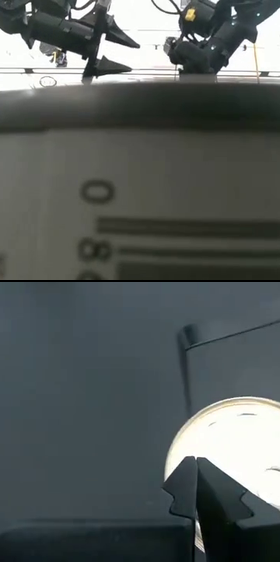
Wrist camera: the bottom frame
Input: Does the surface at (74, 387) lie beyond 0.2 m of the camera?
Output: yes
Input: What depth does the camera see the surface at (50, 332) at?
Output: 0.353 m
Input: Find the depth of the surface at (148, 454).
Output: 0.268 m
Input: For my depth test, please say which of the surface at (136, 454) and the surface at (39, 336) is the farther object.
Output: the surface at (39, 336)
